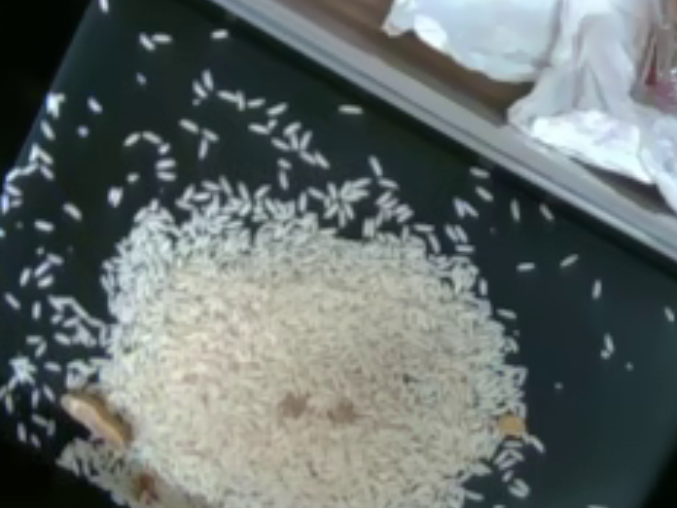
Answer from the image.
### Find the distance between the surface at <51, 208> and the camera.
0.360 m

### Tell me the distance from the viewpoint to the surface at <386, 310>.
0.328 m

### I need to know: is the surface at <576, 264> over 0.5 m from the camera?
No

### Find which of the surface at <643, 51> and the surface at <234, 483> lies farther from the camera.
The surface at <234, 483>

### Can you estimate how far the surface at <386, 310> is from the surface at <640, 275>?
0.087 m

